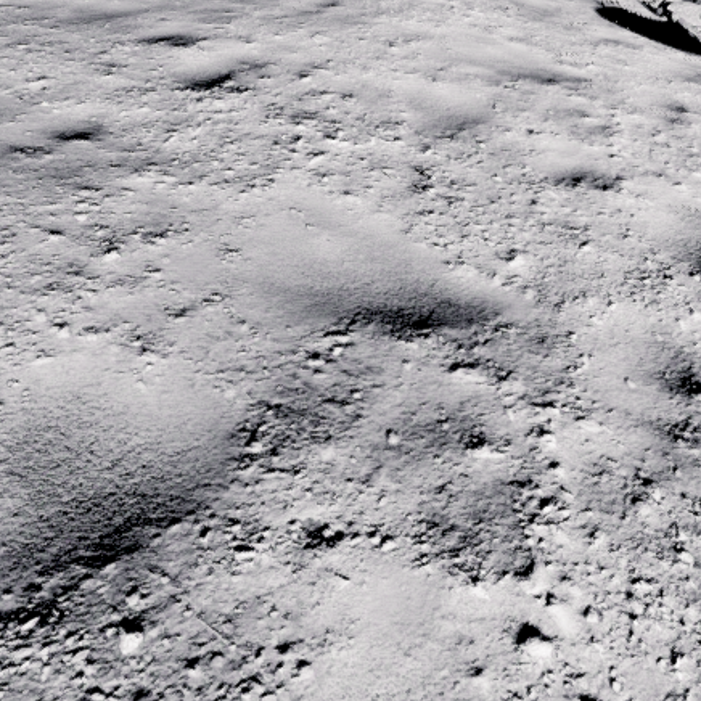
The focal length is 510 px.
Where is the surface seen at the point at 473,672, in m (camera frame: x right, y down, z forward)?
(0.35, 0.92, 1.64)

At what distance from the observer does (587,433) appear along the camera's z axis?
2389 mm

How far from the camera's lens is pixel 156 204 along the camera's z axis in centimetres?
302

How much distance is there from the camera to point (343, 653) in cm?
160

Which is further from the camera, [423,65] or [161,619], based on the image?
[423,65]

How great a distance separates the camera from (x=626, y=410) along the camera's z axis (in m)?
2.54

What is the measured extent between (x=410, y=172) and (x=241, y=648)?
3230 mm

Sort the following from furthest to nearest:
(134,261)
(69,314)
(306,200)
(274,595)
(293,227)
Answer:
(306,200), (293,227), (134,261), (69,314), (274,595)

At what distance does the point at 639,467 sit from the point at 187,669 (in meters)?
1.89

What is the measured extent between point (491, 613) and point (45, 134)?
394cm

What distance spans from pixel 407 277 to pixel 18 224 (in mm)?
2192

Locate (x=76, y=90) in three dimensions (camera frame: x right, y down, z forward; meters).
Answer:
(-2.31, -2.18, 3.95)

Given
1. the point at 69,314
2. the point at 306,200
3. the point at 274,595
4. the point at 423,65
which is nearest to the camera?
the point at 274,595

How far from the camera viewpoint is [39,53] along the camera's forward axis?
4.32 meters

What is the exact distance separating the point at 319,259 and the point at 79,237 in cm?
133

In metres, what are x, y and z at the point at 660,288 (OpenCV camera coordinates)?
(1.89, -0.40, 3.28)

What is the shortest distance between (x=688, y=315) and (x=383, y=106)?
112 inches

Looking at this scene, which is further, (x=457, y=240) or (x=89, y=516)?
(x=457, y=240)

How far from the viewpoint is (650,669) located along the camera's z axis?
5.80 ft

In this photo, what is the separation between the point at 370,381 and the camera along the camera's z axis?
7.71 ft

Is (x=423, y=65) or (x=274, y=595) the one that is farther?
(x=423, y=65)

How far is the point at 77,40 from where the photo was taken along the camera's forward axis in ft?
15.0

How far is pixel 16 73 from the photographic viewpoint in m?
4.05
